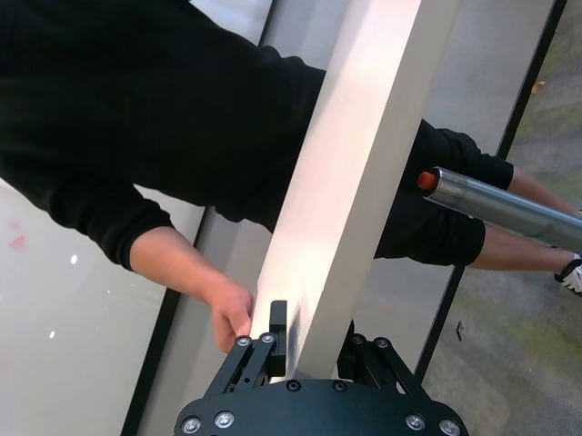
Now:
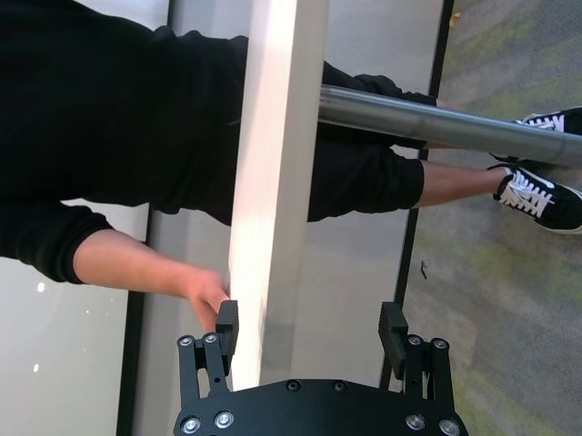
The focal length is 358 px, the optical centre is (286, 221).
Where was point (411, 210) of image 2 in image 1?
[457, 267]
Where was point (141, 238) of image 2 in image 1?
[191, 241]
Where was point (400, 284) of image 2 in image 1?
[431, 339]
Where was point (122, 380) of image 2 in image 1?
[141, 373]
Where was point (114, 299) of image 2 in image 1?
[151, 293]
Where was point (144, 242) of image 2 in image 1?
[193, 245]
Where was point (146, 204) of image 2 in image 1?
[201, 210]
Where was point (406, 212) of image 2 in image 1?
[452, 268]
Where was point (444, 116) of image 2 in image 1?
[568, 222]
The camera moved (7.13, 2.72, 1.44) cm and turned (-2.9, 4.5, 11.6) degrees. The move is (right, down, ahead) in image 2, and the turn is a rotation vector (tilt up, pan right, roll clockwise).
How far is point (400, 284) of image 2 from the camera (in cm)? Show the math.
Same point in image 1: (431, 339)
Lens distortion: small
Without the rotation = (431, 339) rotated by (2.9, -4.5, -11.6) degrees = (416, 289)
Shift in x = 416 − 400 = 16 px
Pixels from centre = 416 − 286 = 130 px
Depth = (focal length × move right − pixels from centre × move ahead) / shift = (358 × 7.13 − 130 × 1.44) / 16 = (2552.54 − 187.2) / 16 = 2365.34 / 16 = 147.8 cm
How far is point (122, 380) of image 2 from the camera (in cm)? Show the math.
Same point in image 1: (141, 373)
Lens distortion: small
Without the rotation = (141, 373) rotated by (2.9, -4.5, -11.6) degrees = (144, 385)
Shift in x = 144 − 122 = 22 px
Pixels from centre = 144 − 286 = -142 px
Depth = (focal length × move right − pixels from centre × move ahead) / shift = (358 × 7.13 − (-142) × 1.44) / 22 = (2552.54 − (-204.48)) / 22 = 2757.02 / 22 = 125.3 cm
